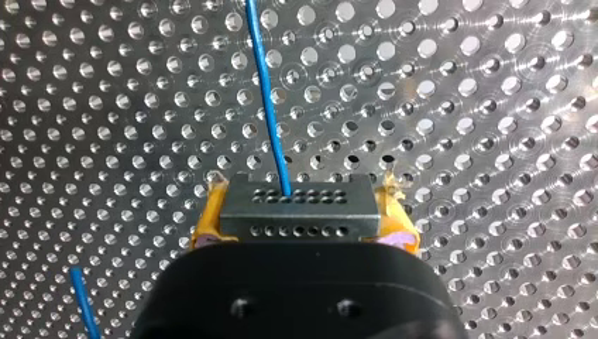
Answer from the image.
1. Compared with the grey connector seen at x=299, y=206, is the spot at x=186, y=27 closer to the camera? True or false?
False.
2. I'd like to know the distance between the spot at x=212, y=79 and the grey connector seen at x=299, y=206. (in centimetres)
15.2 cm.
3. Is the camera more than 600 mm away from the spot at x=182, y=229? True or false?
False.
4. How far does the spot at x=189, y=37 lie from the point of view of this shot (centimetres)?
23.8 cm.
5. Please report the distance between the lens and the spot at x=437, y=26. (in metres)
0.207 m.
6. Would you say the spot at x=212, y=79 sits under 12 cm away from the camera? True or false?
False.
